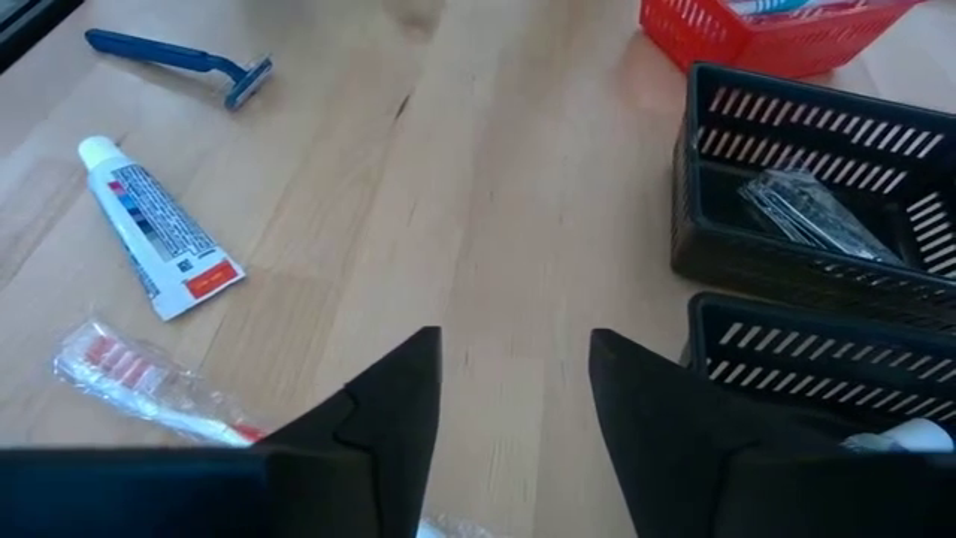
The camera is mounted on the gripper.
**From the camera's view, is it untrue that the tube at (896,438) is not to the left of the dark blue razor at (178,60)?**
no

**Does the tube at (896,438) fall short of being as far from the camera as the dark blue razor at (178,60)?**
yes

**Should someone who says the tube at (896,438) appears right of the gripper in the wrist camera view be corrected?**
no

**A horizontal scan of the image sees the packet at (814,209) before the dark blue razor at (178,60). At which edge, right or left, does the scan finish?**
left

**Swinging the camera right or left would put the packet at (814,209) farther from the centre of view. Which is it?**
left

